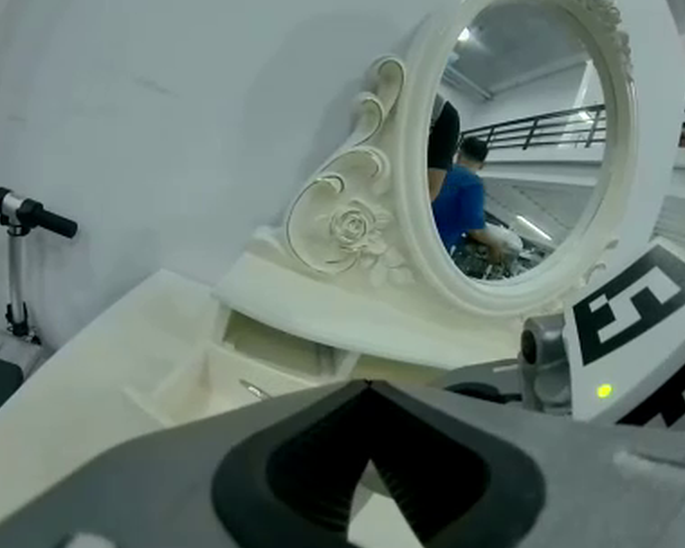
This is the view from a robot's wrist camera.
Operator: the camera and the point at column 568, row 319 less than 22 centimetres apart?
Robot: yes
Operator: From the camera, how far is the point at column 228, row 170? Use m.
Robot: 0.357
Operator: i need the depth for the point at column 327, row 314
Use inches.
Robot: 12.4
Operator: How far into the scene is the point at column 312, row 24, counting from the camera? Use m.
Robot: 0.297
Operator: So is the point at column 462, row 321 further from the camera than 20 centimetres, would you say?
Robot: yes
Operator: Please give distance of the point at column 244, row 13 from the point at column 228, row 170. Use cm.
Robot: 23.4
